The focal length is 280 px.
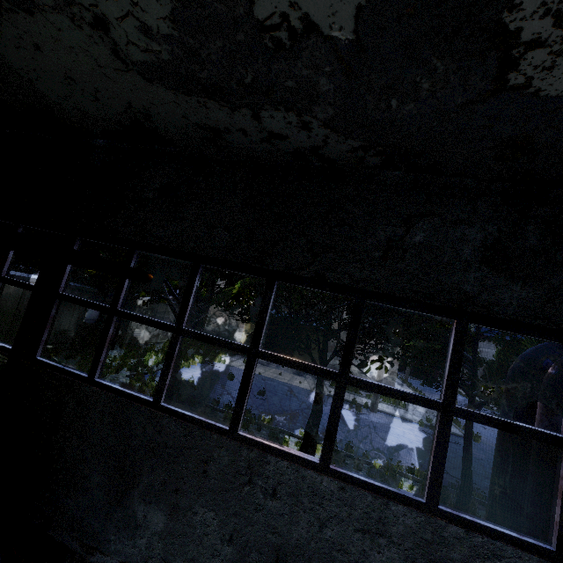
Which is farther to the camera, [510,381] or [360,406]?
[360,406]

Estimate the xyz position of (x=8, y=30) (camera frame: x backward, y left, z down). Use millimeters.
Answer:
(-3301, 3203, -2945)

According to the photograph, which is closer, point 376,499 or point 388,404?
point 376,499

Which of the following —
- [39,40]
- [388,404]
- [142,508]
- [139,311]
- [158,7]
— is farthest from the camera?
[388,404]

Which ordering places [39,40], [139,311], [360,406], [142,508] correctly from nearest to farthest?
1. [39,40]
2. [142,508]
3. [360,406]
4. [139,311]

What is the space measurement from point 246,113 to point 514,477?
704 centimetres

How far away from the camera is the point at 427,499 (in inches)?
134

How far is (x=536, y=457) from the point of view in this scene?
13.4 ft

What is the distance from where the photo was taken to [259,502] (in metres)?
3.74

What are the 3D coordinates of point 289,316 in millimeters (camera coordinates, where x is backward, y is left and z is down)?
(-7609, -226, 939)

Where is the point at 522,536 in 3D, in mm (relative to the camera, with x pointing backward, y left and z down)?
(-3197, -2743, 2893)

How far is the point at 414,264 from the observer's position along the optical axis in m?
3.85

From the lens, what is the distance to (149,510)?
4.03 m

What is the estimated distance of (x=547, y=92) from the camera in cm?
247

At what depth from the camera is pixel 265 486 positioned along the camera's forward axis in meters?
3.76

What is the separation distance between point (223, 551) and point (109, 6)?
250 inches

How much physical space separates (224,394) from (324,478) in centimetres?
1179

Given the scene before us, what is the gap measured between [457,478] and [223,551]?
11.7 metres

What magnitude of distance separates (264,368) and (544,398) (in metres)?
21.1

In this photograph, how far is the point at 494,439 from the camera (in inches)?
755

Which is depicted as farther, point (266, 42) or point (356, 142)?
point (356, 142)

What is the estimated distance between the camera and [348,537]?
3.46 metres

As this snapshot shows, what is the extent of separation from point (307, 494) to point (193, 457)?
1.65m
